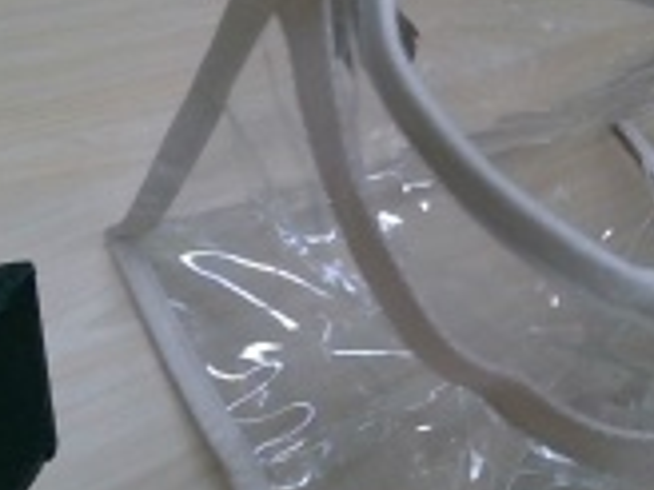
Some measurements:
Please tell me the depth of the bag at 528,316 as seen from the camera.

I'd estimate 34.2 cm.

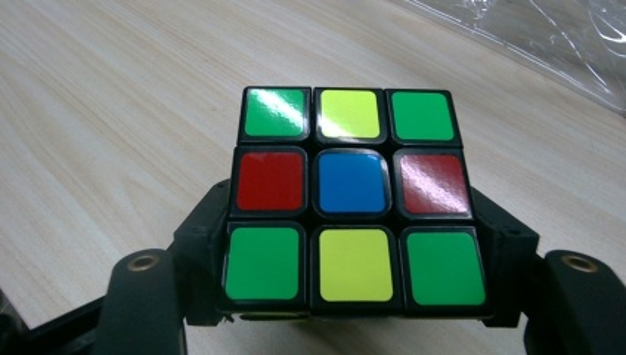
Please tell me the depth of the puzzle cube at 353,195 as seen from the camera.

I'd estimate 6.4 cm.

